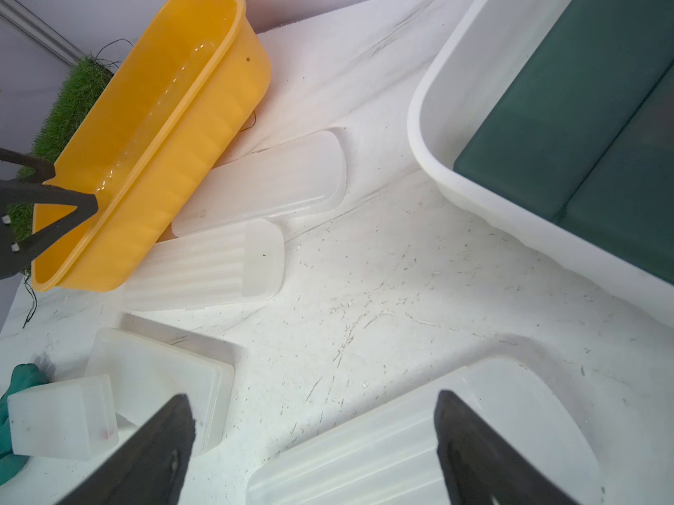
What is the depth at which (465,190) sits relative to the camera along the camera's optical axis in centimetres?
15.8

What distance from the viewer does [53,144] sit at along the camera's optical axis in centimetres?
41.7

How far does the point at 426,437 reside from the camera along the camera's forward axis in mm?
193

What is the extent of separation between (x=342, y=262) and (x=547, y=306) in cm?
14.2

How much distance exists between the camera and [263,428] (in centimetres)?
23.7

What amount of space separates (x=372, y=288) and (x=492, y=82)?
0.17 meters

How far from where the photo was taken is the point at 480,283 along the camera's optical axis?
0.690 feet

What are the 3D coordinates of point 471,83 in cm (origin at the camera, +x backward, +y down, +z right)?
(-21.4, -11.4, 9.6)

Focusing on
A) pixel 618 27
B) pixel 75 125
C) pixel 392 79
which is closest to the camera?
pixel 618 27

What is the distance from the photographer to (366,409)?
0.699 ft

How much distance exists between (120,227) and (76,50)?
1.759ft

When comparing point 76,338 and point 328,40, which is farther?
point 76,338

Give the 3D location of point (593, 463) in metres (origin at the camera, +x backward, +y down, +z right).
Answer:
(-0.169, 0.106, 0.137)

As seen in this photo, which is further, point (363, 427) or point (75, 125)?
point (75, 125)

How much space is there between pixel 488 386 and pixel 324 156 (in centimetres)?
21.8

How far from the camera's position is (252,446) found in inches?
9.32

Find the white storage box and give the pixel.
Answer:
(451, 114)

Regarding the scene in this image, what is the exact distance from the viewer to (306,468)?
21.4 cm
